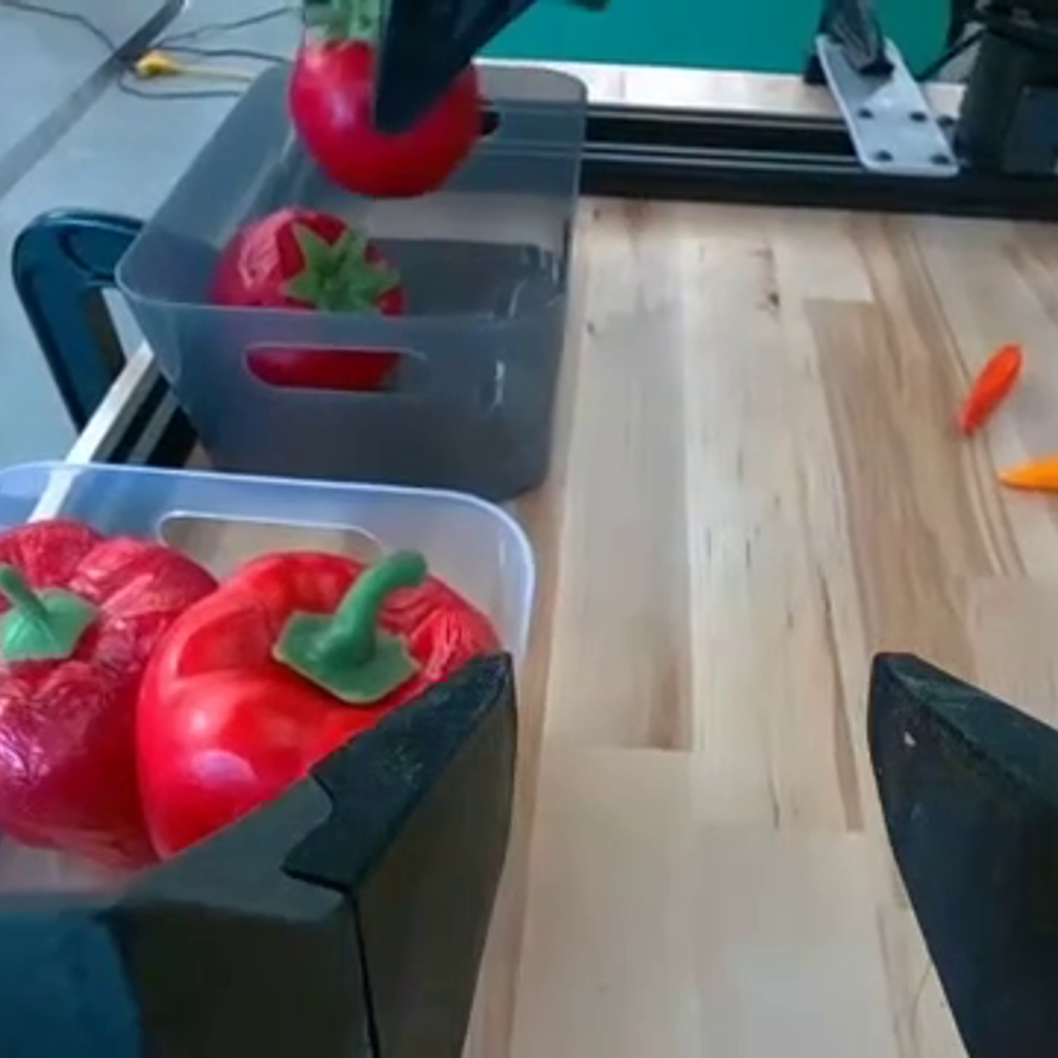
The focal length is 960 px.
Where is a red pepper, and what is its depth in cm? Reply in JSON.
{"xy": [7, 689], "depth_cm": 19.0}
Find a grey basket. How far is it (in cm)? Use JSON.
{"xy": [451, 430], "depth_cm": 31.6}
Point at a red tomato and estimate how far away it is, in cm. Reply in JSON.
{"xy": [386, 166], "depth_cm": 35.7}
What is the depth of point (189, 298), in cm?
31.8
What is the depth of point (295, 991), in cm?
4.9
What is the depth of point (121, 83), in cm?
272.6
